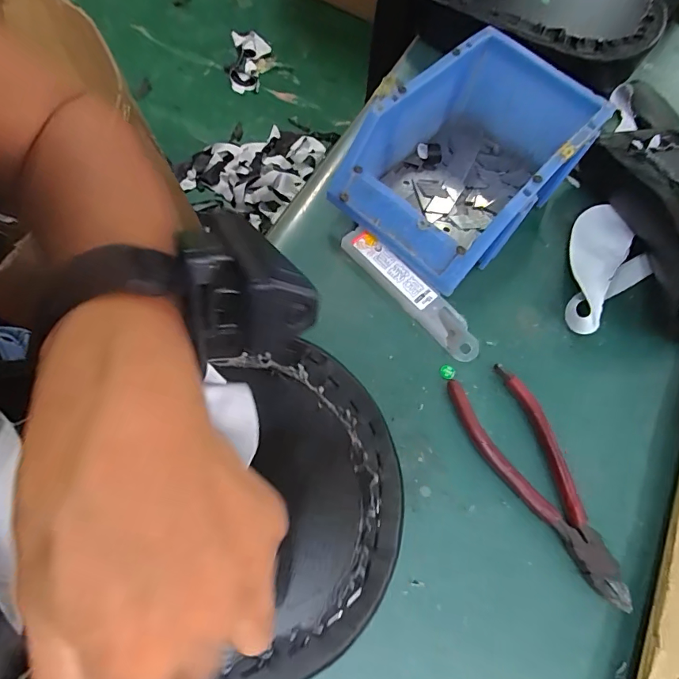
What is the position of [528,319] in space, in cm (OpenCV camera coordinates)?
(14.0, -1.5, 33.2)

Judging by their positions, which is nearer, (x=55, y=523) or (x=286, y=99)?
(x=55, y=523)

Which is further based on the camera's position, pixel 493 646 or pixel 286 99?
pixel 286 99

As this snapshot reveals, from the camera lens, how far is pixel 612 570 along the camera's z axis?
0.26m

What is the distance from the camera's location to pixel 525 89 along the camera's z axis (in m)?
0.36

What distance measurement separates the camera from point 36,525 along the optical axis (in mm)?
121

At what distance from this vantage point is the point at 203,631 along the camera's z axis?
13.1 centimetres

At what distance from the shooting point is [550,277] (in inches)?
13.86

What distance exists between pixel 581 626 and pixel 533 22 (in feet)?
1.57

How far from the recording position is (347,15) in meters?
1.43

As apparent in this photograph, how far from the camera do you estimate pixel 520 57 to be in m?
0.34

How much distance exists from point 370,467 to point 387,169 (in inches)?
9.87

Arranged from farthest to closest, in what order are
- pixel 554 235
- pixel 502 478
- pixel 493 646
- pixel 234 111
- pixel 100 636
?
pixel 234 111 > pixel 554 235 > pixel 502 478 > pixel 493 646 > pixel 100 636

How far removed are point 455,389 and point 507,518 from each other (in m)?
0.09

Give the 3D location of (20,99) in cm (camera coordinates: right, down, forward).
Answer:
(-14.9, -11.3, 21.0)

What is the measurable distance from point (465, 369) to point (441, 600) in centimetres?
14.4

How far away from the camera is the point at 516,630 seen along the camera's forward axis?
0.25 metres

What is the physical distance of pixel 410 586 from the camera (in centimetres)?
25.7

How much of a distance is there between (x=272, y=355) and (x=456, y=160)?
253 millimetres

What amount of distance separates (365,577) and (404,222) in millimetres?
220

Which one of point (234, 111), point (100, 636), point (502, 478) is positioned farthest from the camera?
point (234, 111)

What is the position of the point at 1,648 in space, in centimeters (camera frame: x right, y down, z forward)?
(-13.4, 12.3, 17.7)

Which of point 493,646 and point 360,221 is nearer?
point 493,646
